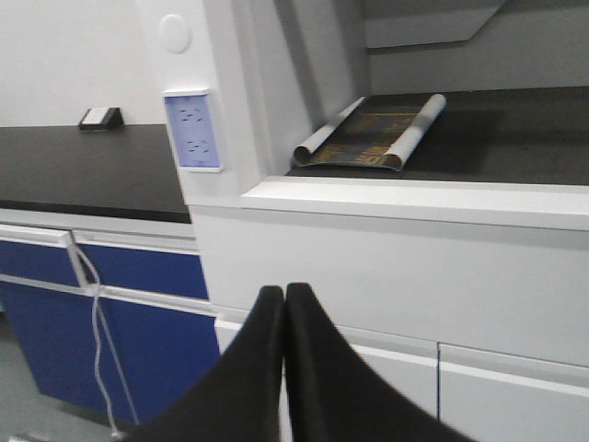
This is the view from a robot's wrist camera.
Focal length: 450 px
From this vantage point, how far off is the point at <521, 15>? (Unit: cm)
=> 107.7cm
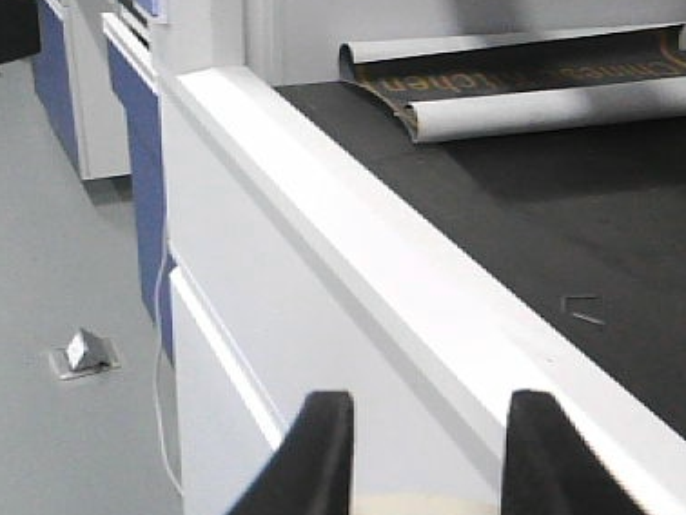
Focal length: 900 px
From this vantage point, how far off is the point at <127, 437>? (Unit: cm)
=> 168.5cm
